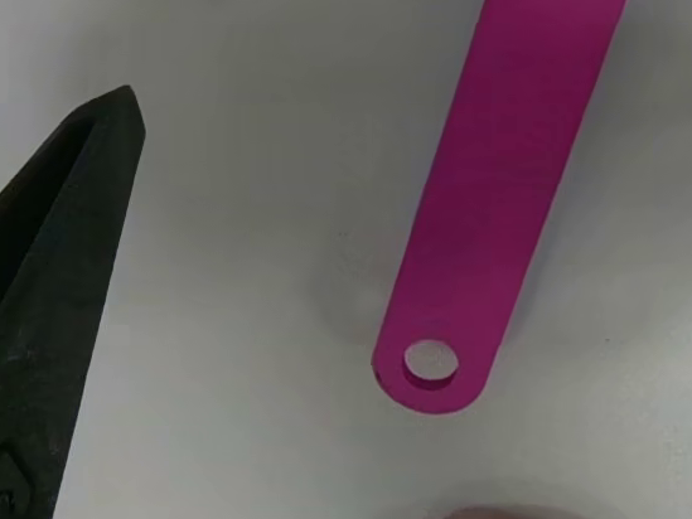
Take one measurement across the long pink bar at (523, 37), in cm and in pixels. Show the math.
Physical span ≈ 2.0 cm
Opposite edges: (479, 21), (600, 65)
Span in pixels = √((600 - 479)² + (65 - 21)²) = 129 px
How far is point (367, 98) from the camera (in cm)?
14.2
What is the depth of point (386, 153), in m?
0.144
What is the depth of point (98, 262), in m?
0.105
